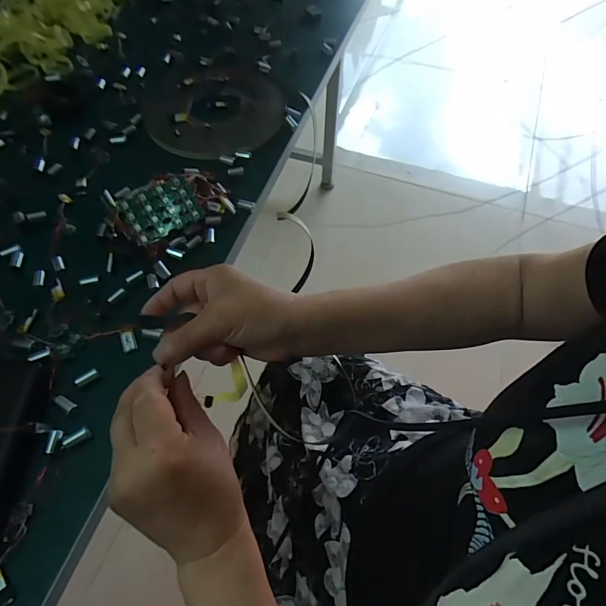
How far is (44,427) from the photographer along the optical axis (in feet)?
1.103

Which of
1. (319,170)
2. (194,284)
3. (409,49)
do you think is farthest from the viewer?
(409,49)

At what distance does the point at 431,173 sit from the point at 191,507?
1438 millimetres

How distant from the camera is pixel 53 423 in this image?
1.119 ft

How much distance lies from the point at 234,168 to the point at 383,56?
1.746 meters

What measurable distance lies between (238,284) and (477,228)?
57.99 inches

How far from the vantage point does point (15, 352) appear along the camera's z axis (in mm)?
371

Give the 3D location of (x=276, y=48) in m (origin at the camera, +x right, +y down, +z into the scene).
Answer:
(-0.041, -0.390, 0.617)

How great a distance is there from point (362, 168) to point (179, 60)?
97.1cm

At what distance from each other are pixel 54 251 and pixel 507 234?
1.536 metres

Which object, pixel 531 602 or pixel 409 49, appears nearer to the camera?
pixel 531 602

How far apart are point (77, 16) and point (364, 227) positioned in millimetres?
1114

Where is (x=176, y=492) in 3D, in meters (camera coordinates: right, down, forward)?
(-0.068, 0.101, 0.215)

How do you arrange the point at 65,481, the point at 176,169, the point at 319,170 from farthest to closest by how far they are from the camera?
the point at 319,170
the point at 176,169
the point at 65,481

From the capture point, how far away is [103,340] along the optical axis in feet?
1.260

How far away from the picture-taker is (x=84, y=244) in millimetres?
436

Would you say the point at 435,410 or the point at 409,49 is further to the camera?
the point at 409,49

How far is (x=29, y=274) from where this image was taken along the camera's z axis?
16.62 inches

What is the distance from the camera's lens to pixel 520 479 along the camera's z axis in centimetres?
20.5

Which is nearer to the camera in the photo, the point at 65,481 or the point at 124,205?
the point at 65,481

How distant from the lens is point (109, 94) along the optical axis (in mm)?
573

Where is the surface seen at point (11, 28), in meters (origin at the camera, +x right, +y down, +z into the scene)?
(-0.443, -0.418, 0.611)

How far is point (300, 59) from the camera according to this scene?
2.068 ft
